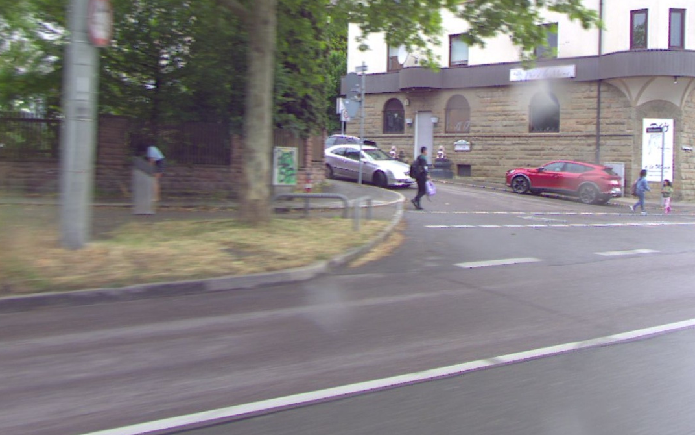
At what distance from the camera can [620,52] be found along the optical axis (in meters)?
26.0

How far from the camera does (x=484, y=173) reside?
31047 millimetres

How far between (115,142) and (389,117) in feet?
79.0

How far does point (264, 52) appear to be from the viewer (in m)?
9.41

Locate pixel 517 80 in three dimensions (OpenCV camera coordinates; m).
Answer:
(8.01, -6.19, 29.77)

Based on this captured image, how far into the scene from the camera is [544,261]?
9.11m

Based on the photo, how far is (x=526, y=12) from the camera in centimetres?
1134

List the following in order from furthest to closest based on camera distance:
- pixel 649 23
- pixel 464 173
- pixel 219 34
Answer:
pixel 464 173, pixel 649 23, pixel 219 34

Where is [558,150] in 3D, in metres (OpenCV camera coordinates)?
(9.55, -2.94, 28.83)

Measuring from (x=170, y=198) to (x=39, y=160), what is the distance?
331cm

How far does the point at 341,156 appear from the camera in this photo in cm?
2416

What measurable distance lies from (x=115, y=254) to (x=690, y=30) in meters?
26.1

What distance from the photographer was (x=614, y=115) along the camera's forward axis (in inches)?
1076

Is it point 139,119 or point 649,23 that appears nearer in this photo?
point 139,119

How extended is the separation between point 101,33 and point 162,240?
2461mm

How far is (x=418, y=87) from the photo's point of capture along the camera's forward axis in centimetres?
3305

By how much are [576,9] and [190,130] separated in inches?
386

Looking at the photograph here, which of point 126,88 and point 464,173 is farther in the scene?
point 464,173

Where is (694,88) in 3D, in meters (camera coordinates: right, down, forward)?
(15.27, -5.46, 27.89)

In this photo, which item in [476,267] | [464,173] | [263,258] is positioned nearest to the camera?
[263,258]

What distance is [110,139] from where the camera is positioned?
49.8 feet

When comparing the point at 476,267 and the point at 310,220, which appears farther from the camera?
the point at 310,220

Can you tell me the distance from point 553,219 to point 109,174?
1058 centimetres
